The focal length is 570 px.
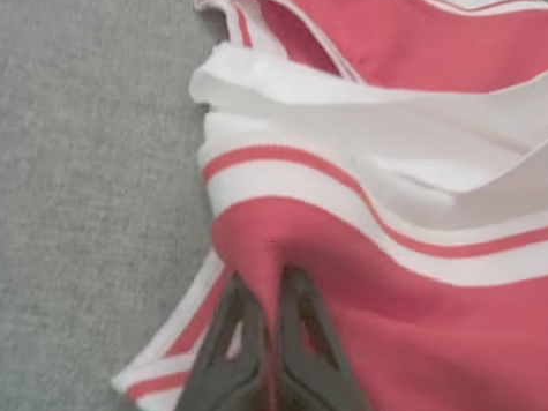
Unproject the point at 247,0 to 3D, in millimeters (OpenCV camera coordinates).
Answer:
(-9, -70, 195)

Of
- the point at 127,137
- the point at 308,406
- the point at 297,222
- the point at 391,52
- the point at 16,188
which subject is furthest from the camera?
the point at 391,52

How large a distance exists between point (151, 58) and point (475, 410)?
0.131 meters

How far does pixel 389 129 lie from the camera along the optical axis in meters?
0.155

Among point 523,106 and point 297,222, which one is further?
point 523,106

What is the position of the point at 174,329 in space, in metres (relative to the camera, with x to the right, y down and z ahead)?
(-0.021, 0.026, 0.115)

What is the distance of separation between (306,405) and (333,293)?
0.039 m

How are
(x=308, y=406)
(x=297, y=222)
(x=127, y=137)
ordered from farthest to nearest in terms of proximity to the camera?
(x=127, y=137) > (x=297, y=222) > (x=308, y=406)

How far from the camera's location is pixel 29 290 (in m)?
0.112

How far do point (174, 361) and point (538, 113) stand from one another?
120 millimetres

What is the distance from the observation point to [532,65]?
0.237 m

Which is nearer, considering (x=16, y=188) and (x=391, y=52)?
(x=16, y=188)

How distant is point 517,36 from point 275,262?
0.204 metres

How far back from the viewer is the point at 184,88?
16.8cm

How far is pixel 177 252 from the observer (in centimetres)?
13.0

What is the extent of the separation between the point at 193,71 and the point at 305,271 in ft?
0.313

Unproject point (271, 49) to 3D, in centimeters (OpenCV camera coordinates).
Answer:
(-0.1, -5.1, 18.6)

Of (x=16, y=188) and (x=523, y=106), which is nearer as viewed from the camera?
(x=16, y=188)

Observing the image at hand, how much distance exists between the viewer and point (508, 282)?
138 millimetres

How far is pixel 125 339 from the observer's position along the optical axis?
11.2 cm

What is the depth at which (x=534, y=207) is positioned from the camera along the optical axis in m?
0.153

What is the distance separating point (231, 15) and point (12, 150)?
0.279ft

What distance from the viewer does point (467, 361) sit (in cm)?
10.9
